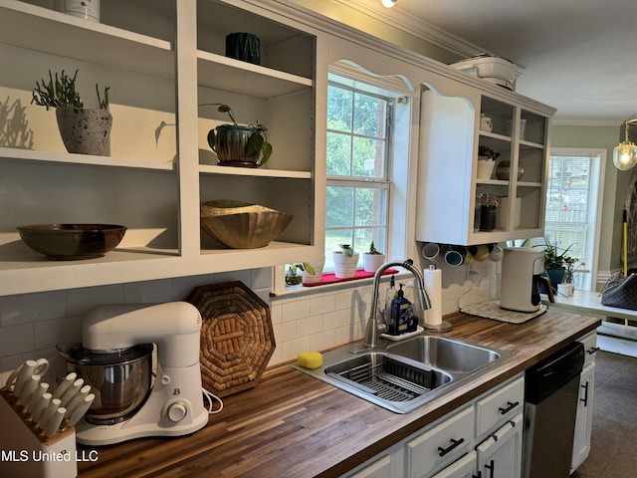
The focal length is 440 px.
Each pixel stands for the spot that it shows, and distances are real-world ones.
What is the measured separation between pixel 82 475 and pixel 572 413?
7.27ft

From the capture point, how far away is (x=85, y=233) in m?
1.01

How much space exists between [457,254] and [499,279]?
82 cm

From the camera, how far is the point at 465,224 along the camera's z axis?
2.26 metres

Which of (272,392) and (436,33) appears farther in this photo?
(436,33)

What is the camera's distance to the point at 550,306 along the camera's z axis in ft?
12.5

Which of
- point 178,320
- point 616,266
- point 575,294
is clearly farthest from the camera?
point 616,266

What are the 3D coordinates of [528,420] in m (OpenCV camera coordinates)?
(0.93, 0.81, 1.95)

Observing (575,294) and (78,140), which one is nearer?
(78,140)

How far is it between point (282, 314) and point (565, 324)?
5.48ft

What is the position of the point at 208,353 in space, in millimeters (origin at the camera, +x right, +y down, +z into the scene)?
(-369, 382, 1472)

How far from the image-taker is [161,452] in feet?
3.82

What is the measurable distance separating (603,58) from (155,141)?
311cm

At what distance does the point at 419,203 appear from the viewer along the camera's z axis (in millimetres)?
2424

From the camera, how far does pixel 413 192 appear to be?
2395mm

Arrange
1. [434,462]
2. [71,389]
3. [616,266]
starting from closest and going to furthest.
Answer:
[71,389]
[434,462]
[616,266]

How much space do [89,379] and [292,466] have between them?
1.88 feet

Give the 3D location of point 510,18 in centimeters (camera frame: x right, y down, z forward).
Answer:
(99, -114, 228)

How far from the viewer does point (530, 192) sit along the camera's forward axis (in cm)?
287

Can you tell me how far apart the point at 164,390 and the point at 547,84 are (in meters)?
3.91

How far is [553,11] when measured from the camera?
86.7 inches

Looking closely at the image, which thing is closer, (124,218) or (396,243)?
(124,218)

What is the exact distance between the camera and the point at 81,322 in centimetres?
128
